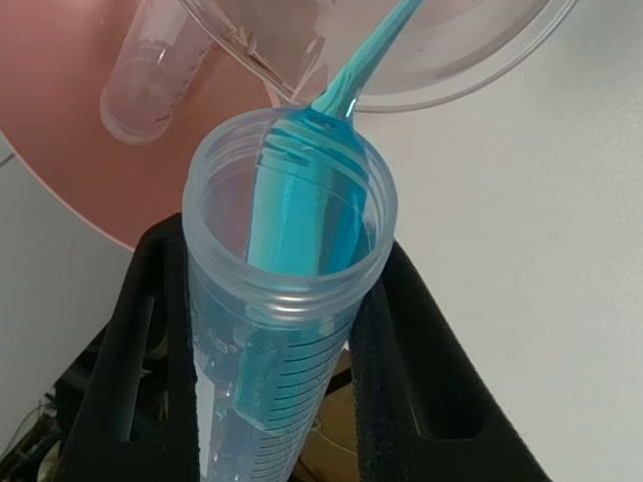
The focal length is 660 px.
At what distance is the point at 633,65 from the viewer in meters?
0.213

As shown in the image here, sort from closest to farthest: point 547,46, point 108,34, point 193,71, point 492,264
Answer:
point 547,46 → point 193,71 → point 108,34 → point 492,264

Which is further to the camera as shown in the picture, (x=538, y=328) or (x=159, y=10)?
(x=538, y=328)

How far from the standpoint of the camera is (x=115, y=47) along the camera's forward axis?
27.3 centimetres

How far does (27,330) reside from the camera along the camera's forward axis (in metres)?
0.585

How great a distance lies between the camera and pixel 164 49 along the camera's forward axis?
9.50 inches

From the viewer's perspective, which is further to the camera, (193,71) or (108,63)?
(108,63)

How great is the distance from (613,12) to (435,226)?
0.372 feet

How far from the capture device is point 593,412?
32.6 cm

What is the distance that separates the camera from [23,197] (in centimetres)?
45.9

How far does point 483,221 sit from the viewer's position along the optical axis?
28.1cm

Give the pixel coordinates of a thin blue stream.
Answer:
(409, 2)

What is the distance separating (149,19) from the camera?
234 mm

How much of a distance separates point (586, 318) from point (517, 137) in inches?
3.49

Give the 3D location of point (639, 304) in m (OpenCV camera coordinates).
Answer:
(0.118, 0.024, 0.271)

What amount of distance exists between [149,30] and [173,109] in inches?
1.38

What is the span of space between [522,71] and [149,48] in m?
0.131

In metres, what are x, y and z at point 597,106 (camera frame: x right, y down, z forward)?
(0.085, -0.042, 0.226)
